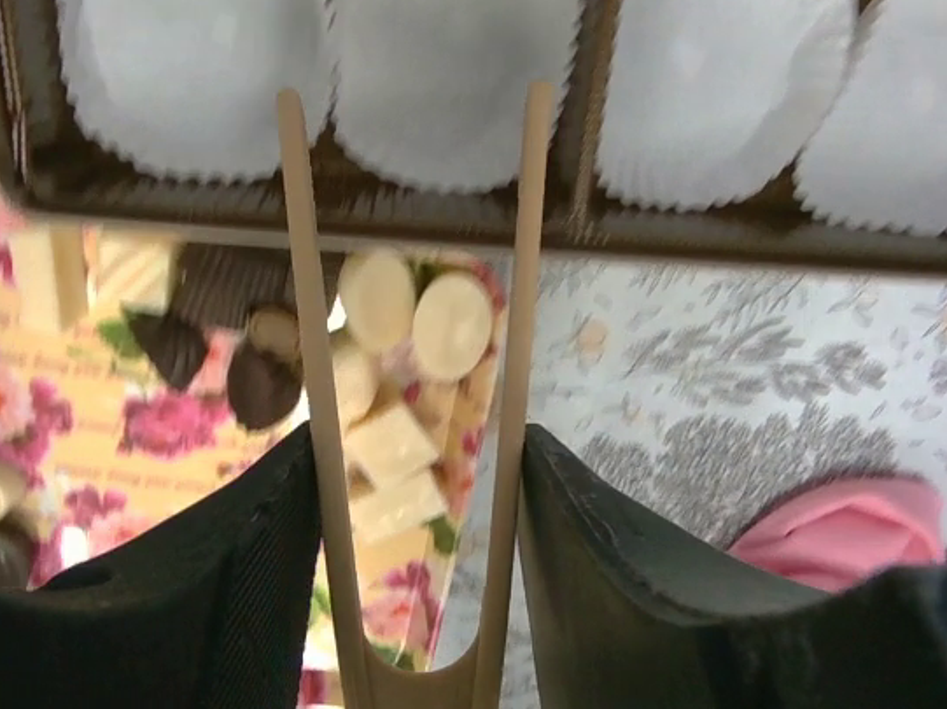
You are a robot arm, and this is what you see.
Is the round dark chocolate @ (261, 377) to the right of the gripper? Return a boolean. False
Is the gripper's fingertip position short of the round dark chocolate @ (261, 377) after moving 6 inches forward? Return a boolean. False
